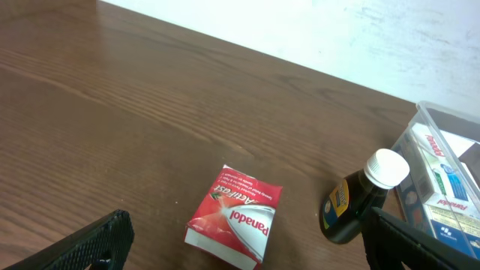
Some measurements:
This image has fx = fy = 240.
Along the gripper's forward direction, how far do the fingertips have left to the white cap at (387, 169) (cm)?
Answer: 9.9 cm
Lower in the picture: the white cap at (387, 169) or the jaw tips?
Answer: the jaw tips
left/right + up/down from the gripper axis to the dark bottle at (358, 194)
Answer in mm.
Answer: 108 mm right and 75 mm down
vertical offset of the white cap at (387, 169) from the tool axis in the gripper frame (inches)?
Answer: 1.7 in down
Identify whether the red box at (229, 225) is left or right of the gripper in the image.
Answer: left
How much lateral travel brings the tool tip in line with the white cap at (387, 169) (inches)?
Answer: 4.8 in right
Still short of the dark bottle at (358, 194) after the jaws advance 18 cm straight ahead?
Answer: no
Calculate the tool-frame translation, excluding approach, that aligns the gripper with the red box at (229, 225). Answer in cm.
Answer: 1.1 cm left and 9.6 cm down
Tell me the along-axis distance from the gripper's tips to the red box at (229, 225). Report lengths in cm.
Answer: 8.9 cm
